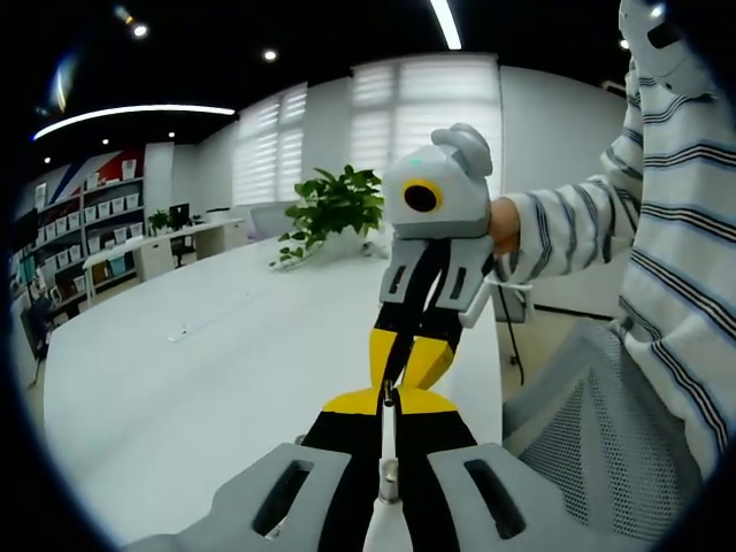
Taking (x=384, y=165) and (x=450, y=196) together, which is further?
(x=384, y=165)

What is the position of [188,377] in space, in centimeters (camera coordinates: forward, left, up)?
(27.0, 30.9, -15.1)

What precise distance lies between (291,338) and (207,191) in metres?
5.175

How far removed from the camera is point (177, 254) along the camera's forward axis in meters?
2.600

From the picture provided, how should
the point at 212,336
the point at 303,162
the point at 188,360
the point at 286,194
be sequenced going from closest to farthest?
the point at 188,360 → the point at 212,336 → the point at 303,162 → the point at 286,194

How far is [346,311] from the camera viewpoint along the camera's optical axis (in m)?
0.524

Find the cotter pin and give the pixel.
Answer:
(389, 395)

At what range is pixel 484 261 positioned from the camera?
0.159 m

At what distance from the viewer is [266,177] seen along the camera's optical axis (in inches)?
121.21

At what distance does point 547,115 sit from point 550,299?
188.6cm

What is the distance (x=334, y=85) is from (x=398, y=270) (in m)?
3.293

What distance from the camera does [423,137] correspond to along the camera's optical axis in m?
2.156

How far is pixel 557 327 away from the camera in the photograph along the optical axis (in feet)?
6.013

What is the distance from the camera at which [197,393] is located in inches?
9.76

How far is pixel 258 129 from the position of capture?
2.906 m

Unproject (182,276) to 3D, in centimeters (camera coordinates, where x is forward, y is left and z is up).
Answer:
(69.2, 76.4, 2.2)

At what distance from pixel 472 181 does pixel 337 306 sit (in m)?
0.450

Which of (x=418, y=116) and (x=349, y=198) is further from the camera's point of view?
(x=418, y=116)
